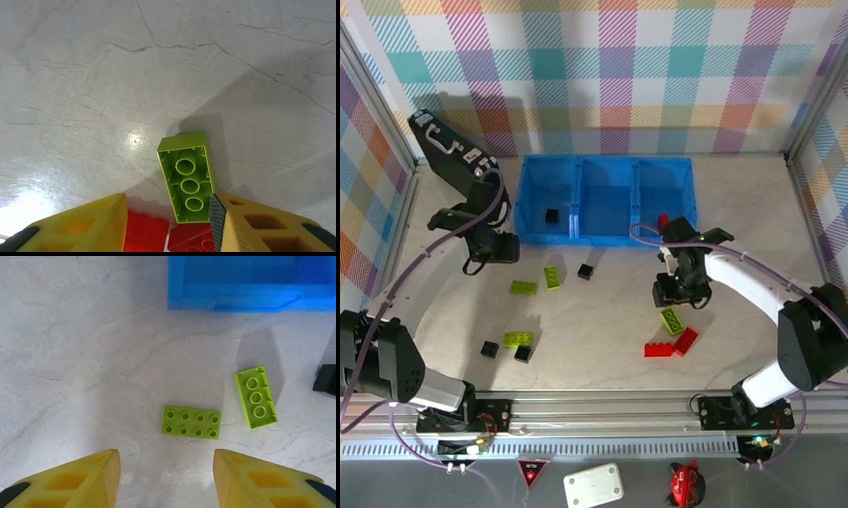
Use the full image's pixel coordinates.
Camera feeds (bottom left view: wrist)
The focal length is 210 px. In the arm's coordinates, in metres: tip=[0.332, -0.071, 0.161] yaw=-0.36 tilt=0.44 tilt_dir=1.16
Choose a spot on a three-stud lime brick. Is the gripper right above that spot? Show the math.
Three-stud lime brick: pixel (256, 397)
Spot straight below the gripper: (163, 413)
Error right in the image ~ 0.101 m
Error up in the image ~ 0.016 m
Image right, in the arm's axes = (cos(yaw), sin(yaw)) = (cos(-0.36), sin(-0.36)) = (0.936, -0.352)
Image up, in the arm's axes = (-sin(yaw), cos(yaw)) = (0.352, 0.936)
Move = error right * image right + error up * image up = 0.101 * (0.936, -0.352) + 0.016 * (0.352, 0.936) = (0.100, -0.021) m
New position = tip + move = (0.332, -0.071) + (0.100, -0.021) = (0.432, -0.092) m
Distance to move = sqrt(0.100**2 + (-0.021)**2) = 0.102 m
Lined up (within 0.02 m)? 0.102 >= 0.02, so no
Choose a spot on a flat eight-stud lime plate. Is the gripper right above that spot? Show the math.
Flat eight-stud lime plate: pixel (190, 422)
Spot straight below the gripper: (163, 413)
Error right in the image ~ 0.030 m
Error up in the image ~ -0.010 m
Image right, in the arm's axes = (cos(yaw), sin(yaw)) = (cos(-0.36), sin(-0.36)) = (0.936, -0.352)
Image up, in the arm's axes = (-sin(yaw), cos(yaw)) = (0.352, 0.936)
Move = error right * image right + error up * image up = 0.030 * (0.936, -0.352) + (-0.010) * (0.352, 0.936) = (0.025, -0.020) m
New position = tip + move = (0.332, -0.071) + (0.025, -0.020) = (0.357, -0.091) m
Distance to move = sqrt(0.025**2 + (-0.020)**2) = 0.032 m
Lined up (within 0.02 m)? 0.032 >= 0.02, so no
